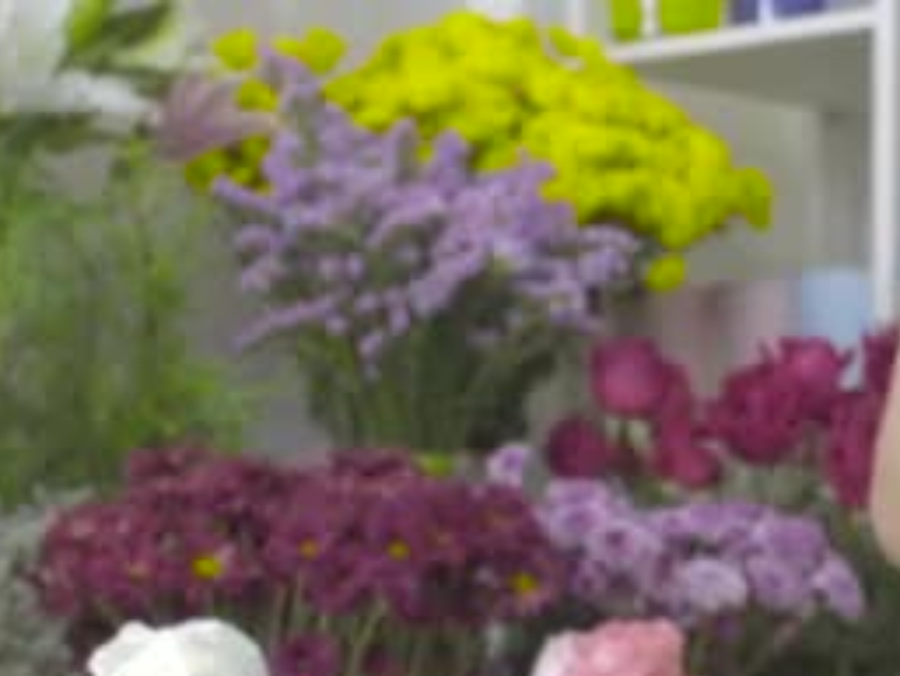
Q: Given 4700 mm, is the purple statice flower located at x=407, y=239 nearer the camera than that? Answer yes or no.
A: Yes
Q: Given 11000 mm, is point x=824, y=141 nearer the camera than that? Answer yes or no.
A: Yes
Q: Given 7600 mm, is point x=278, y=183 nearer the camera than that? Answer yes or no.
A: Yes
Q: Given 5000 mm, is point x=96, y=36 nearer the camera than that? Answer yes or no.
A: Yes
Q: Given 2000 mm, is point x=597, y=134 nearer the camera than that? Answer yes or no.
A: No
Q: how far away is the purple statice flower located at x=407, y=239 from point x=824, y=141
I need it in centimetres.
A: The vector from point x=824, y=141 to the purple statice flower located at x=407, y=239 has a length of 75.4 cm.
